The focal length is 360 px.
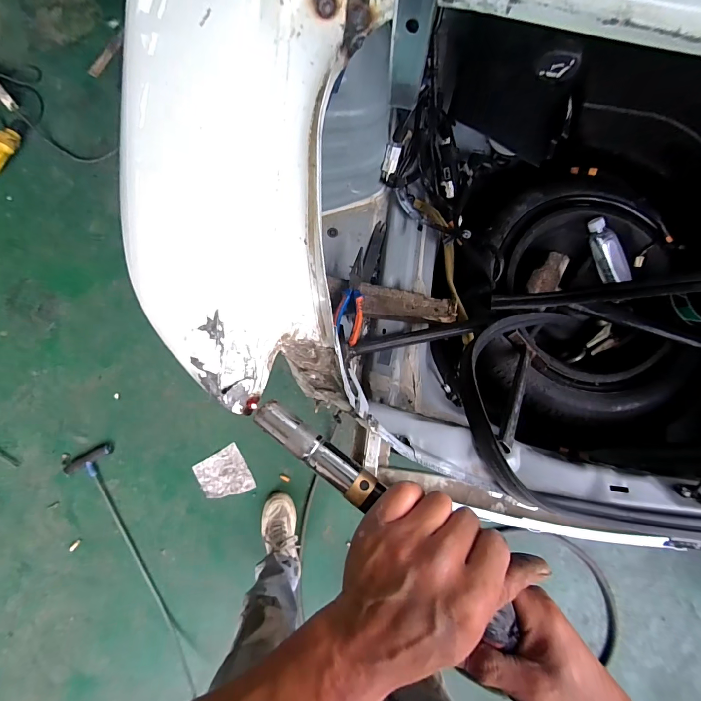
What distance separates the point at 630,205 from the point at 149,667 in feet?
5.97

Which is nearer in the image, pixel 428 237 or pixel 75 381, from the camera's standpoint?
pixel 428 237

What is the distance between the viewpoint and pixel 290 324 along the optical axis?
27.4cm

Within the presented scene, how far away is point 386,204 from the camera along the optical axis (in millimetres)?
806

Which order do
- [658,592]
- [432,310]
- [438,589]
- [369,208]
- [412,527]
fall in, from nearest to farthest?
[438,589] < [412,527] < [432,310] < [369,208] < [658,592]

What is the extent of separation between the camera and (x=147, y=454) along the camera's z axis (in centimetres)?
119.9

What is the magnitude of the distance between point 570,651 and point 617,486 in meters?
0.34

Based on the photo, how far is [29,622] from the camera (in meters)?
1.15

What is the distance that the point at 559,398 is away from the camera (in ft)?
2.38

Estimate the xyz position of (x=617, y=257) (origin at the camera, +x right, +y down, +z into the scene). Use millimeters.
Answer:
(619, -215, 821)

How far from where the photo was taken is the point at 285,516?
110.4 cm

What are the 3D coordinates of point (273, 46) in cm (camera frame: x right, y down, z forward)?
(-5.0, -20.3, 25.0)

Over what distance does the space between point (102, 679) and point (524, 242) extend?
5.669ft

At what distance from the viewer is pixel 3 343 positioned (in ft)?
4.17

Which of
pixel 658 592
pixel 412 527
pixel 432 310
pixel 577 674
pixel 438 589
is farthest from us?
pixel 658 592

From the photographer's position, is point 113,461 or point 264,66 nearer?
point 264,66

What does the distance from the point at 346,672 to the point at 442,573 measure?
0.08m

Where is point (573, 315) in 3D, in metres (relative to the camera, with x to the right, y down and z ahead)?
(0.511, -0.080, 0.814)

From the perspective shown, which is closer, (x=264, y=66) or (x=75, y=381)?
(x=264, y=66)

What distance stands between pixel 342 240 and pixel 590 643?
4.572 ft

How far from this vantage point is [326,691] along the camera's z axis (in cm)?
20.4

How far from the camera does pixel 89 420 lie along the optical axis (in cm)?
123.3

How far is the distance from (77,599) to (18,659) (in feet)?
0.82
